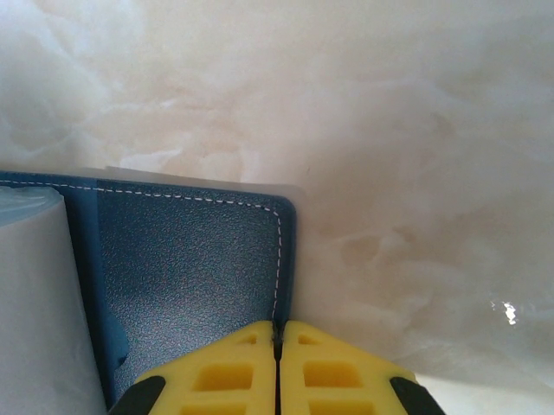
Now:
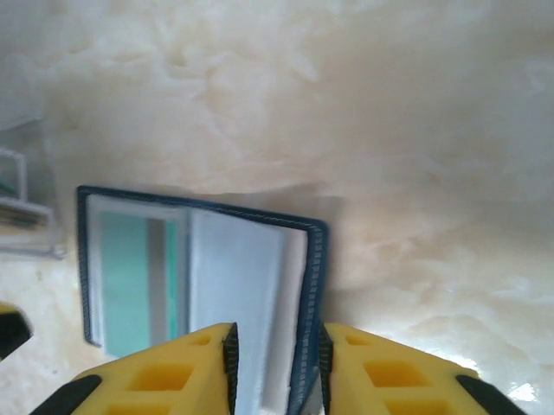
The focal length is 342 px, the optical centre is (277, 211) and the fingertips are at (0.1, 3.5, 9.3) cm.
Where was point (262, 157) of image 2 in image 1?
[142, 94]
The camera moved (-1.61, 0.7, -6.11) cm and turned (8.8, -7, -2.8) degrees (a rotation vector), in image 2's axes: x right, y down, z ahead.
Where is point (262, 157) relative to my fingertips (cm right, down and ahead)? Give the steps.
Match in image 1: (142, 94)
Lens distortion: small
Without the rotation = (142, 94) rotated by (-8.8, 7, 2.8) degrees = (197, 148)
Parallax in x = 197 - 262 = -65 px
Pixels from centre = 197 - 277 = -80 px
Depth = (focal length × move right - pixels from centre × move ahead) / parallax = (342 × (-1.61) - (-80) × (-6.11)) / (-65) = (-550.62 - 488.8) / (-65) = -1039.42 / (-65) = 16.0 cm
Right of the camera = (x - centre x) × depth / focal length = (262 - 277) × 16.0 / 342 = -0.7 cm
Down from the camera = (y - centre y) × depth / focal length = (157 - 211) × 16.0 / 342 = -2.5 cm
From the fingertips = (right, down, depth) - fingertips = (-0.7, -2.5, 16.0) - (0.1, 3.5, 9.3) = (-0.8, -6.0, 6.7) cm
Would the fingertips close on that exact spot? no
